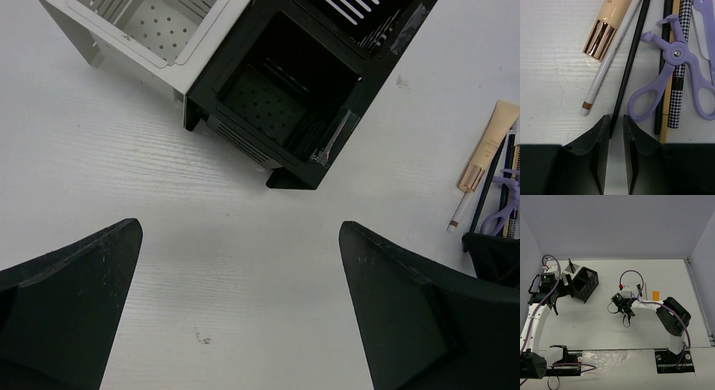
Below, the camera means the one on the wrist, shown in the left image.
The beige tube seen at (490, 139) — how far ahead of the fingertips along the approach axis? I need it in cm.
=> Around 21.3 centimeters to go.
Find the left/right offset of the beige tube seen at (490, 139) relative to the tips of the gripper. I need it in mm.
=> Maybe 283 millimeters right.
